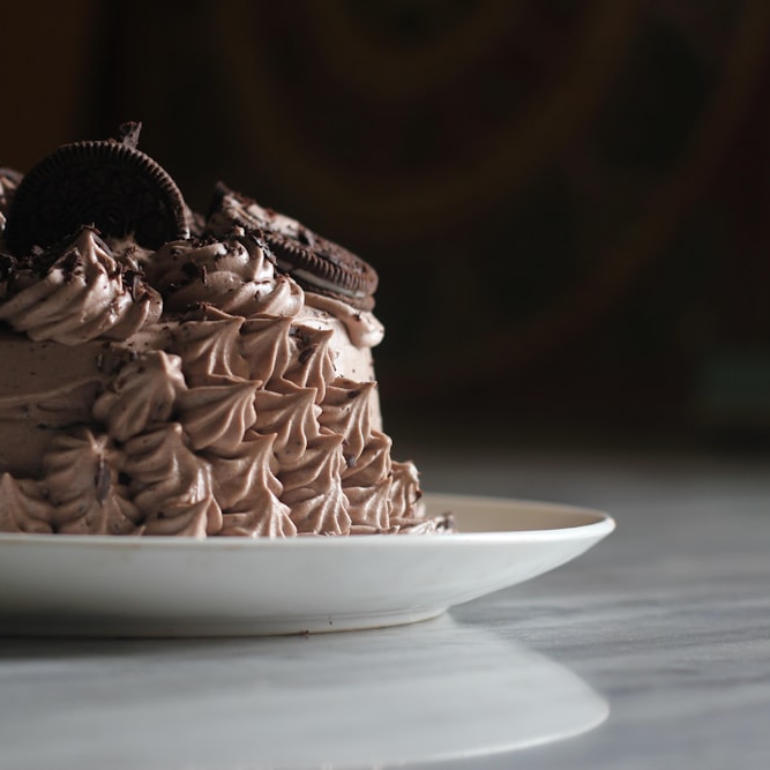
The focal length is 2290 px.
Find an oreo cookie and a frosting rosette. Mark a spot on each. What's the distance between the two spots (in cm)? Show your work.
Oreo cookie: pixel (97, 197), depth ≈ 56.7 cm
Frosting rosette: pixel (82, 297), depth ≈ 53.1 cm
Gap in the image plane ≈ 2.6 cm
Depth gap = 56.7 - 53.1 = 3.6 cm
Distance = √(gap in the image plane² + depth gap²) = √(2.6² + 3.6²) = 4.4 cm
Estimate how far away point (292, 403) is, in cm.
55.5
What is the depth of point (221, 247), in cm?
55.8
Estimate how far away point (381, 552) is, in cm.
49.9
